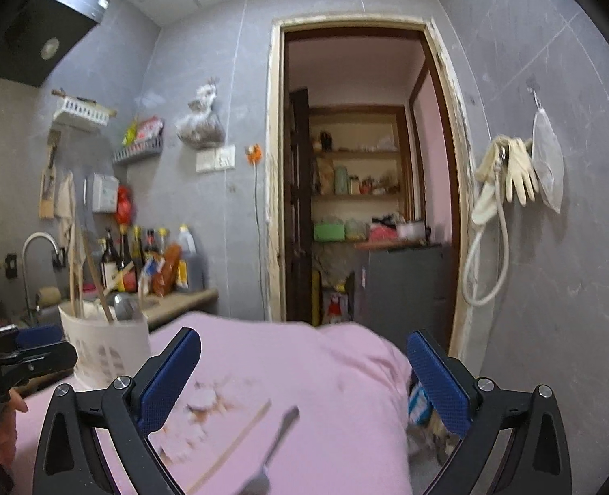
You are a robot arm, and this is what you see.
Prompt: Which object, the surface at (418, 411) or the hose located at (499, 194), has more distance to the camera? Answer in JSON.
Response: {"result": "surface at (418, 411)"}

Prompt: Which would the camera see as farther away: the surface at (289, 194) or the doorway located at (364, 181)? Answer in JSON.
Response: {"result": "doorway located at (364, 181)"}

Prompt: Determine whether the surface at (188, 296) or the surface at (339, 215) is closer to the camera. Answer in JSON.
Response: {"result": "surface at (188, 296)"}

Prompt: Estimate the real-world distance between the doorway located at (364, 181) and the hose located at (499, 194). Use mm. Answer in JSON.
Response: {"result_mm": 1558}

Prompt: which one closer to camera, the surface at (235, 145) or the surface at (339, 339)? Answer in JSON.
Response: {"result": "surface at (339, 339)"}

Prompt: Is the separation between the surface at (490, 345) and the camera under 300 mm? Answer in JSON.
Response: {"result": false}

